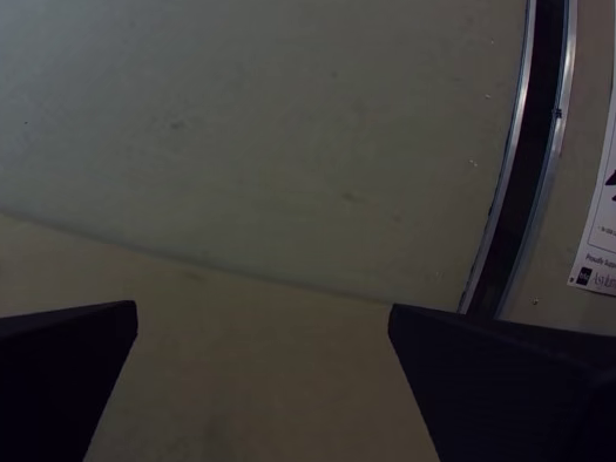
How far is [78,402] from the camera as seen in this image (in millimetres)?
70

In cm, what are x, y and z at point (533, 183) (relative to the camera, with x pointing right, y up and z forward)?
(37.5, 7.3, 59.0)

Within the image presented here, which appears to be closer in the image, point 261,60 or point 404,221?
point 261,60

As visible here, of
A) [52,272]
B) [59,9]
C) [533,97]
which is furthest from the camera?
[533,97]

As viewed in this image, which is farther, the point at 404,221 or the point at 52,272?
the point at 404,221

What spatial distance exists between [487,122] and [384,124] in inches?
6.80

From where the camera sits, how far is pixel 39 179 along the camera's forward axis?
20.27 inches

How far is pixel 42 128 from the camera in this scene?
1.636 feet

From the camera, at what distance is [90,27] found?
1.553 feet

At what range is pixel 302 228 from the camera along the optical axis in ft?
1.88

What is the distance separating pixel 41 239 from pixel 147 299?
0.20 m

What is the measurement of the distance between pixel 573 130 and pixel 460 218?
26.8 cm

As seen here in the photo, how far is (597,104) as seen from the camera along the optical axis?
22.02 inches

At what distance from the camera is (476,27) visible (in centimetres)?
53.1

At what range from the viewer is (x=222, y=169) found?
54.3 cm

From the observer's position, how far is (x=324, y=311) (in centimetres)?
50.7

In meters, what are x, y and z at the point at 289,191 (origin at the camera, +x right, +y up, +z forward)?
(-0.026, 0.055, 0.559)

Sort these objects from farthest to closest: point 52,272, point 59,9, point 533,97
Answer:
point 533,97 > point 59,9 > point 52,272

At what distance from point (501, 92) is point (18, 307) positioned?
0.69 meters

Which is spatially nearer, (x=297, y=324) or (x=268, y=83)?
(x=297, y=324)

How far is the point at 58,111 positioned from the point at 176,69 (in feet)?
0.64

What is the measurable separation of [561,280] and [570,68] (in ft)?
1.22

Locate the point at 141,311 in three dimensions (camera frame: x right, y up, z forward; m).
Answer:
(-0.167, -0.084, 0.379)
